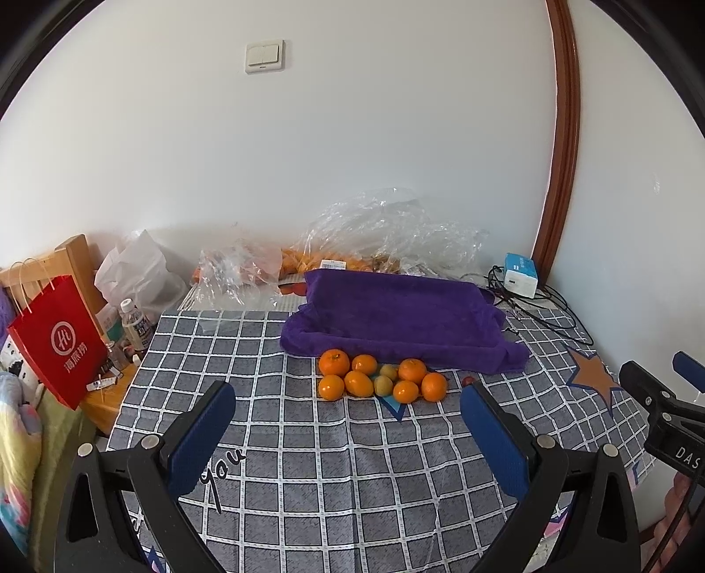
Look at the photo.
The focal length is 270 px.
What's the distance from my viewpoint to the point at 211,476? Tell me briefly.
The point at 211,476 lies at roughly 0.233 m from the camera.
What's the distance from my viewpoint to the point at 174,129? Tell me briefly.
The point at 174,129 lies at roughly 0.461 m from the camera.
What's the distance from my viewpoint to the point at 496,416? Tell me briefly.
The point at 496,416 lies at roughly 0.081 m from the camera.
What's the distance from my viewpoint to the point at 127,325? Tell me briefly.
The point at 127,325 lies at roughly 0.431 m from the camera.
